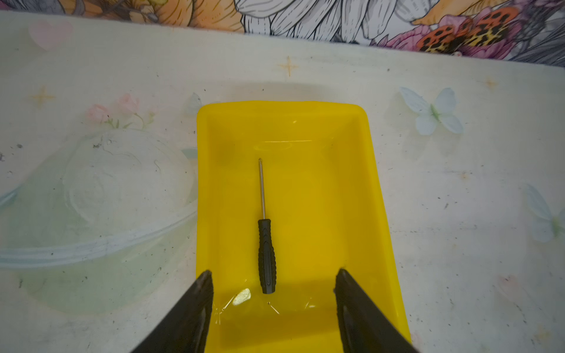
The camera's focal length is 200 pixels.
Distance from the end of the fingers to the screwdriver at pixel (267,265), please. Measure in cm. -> 13.2 centimetres
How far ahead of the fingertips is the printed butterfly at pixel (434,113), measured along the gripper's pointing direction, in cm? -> 27.1 centimetres
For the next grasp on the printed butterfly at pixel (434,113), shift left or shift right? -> right
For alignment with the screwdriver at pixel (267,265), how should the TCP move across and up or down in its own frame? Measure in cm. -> left 0.8 centimetres and down 9.7 centimetres
